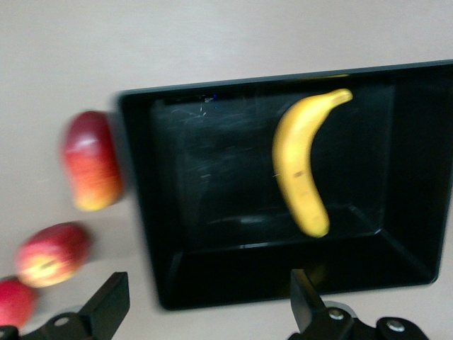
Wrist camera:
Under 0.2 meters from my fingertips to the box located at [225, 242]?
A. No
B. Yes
A
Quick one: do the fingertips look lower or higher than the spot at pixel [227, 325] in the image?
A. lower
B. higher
B
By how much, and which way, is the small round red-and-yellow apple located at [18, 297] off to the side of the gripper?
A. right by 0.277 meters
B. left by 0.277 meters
B
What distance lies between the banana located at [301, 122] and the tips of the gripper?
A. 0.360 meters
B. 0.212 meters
B
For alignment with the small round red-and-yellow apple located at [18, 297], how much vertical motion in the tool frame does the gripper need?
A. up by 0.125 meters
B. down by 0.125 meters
B
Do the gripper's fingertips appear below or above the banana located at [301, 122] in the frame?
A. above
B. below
B
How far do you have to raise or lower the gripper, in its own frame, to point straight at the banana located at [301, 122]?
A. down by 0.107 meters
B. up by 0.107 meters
B
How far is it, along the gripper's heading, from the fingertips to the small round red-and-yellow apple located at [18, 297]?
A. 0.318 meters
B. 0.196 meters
B
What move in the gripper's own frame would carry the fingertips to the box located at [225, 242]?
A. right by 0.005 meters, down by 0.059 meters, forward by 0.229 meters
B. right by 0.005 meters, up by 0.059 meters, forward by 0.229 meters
A
